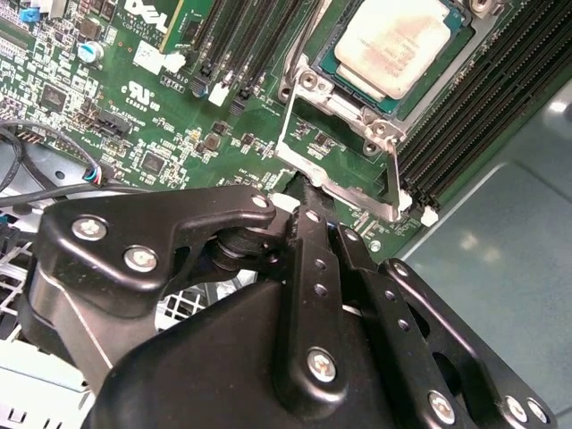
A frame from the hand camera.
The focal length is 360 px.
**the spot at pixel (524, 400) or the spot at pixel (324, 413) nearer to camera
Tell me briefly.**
It's the spot at pixel (324, 413).

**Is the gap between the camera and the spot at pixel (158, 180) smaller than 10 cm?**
no

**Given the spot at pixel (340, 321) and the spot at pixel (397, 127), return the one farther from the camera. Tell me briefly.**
The spot at pixel (397, 127), by depth.

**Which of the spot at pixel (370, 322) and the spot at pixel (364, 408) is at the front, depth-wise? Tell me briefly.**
The spot at pixel (364, 408), I think.

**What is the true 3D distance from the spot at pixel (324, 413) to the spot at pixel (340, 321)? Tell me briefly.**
The distance is about 2.1 cm.

